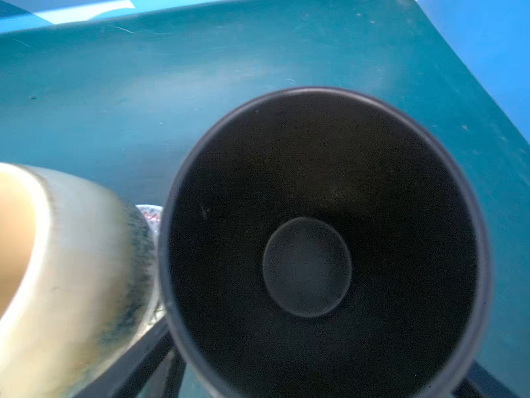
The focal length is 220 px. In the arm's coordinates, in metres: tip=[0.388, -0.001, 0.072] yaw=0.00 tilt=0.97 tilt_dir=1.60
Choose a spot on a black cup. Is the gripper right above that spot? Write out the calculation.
Black cup: at (399, 303)
Spot straight below the gripper: (289, 312)
Offset right in the picture ≈ 0.044 m
Offset up in the picture ≈ 0.002 m
Picture right, in the arm's axes = (cos(yaw), sin(yaw)) = (cos(0.00), sin(0.00)) = (1.000, 0.000)
Picture up, in the arm's axes = (-sin(yaw), cos(yaw)) = (0.000, 1.000)
Move = offset right × picture right + offset up × picture up = 0.044 × (1.000, 0.000) + 0.002 × (0.000, 1.000) = (0.044, 0.002) m
New position = tip + move = (0.388, -0.001) + (0.044, 0.002) = (0.432, 0.001) m
Length of the move = √(0.044² + 0.002²) = 0.044 m
Lined up (within 0.02 m)? 0.044 ≥ 0.02, so no
